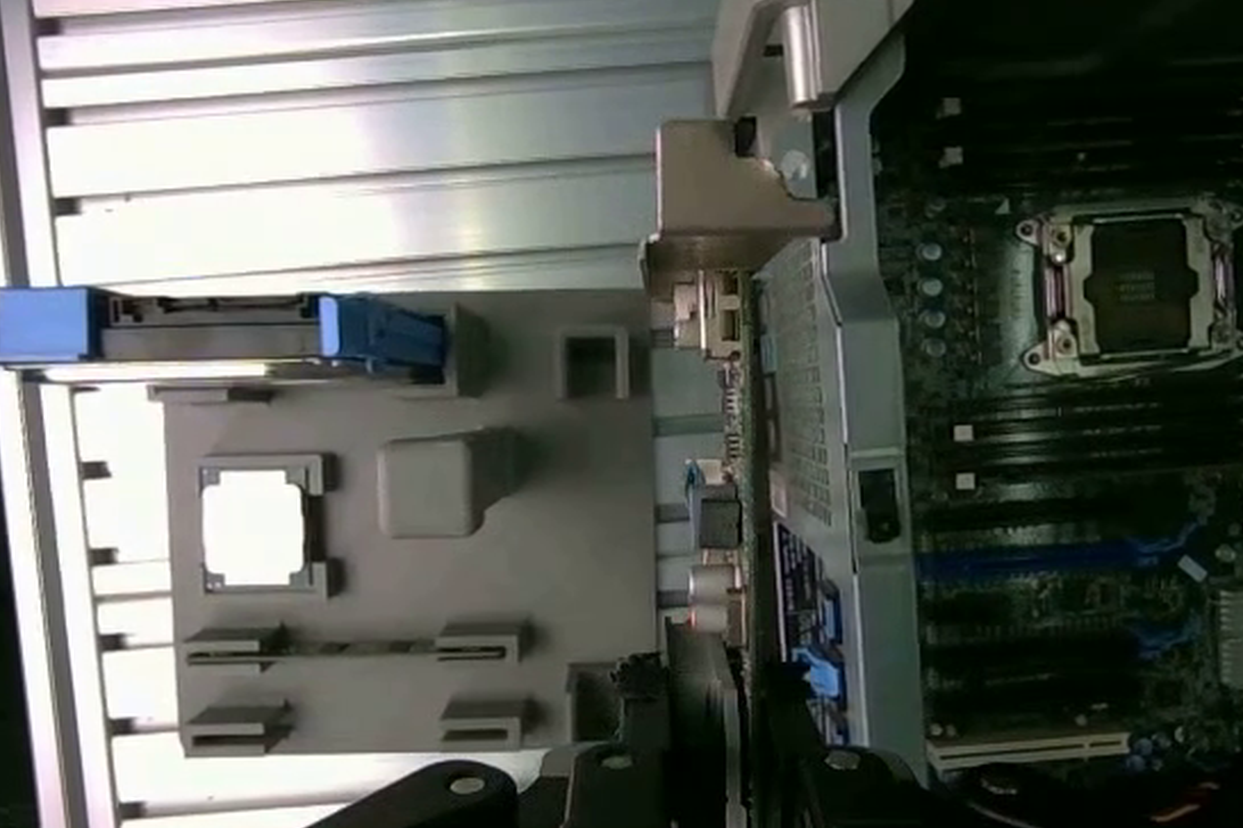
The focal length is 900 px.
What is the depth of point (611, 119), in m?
0.402
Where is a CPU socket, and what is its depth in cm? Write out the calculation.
Location: (1137, 283)
Edge pixels: (1041, 295), (1232, 281)
Apparent size = sqrt((1232 - 1041)^2 + (295 - 281)^2) = 192 px
True size: about 8.4 cm
Distance from the camera = focal length * true size / apparent size = 900 * 8.4 / 192 = 39.4 cm
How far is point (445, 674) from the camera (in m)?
0.405
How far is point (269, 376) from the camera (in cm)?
27.0
